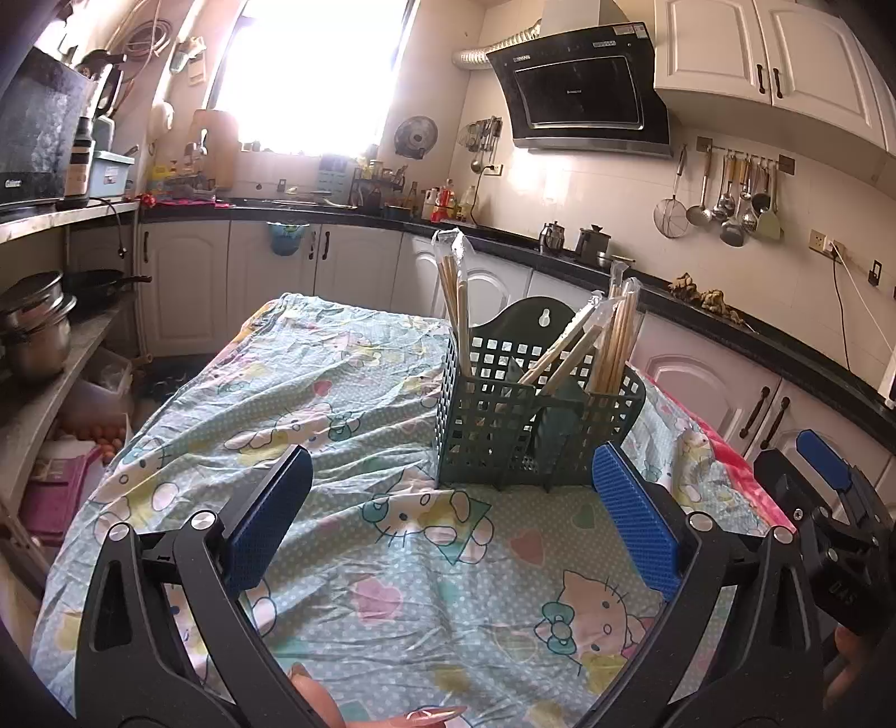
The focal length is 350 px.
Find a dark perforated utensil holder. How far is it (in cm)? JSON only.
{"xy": [499, 433], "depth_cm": 27.4}
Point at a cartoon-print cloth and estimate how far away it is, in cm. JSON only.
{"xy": [508, 605], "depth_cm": 18.1}
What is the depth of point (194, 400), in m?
0.296
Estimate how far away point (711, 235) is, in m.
0.955
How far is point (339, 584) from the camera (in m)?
0.175
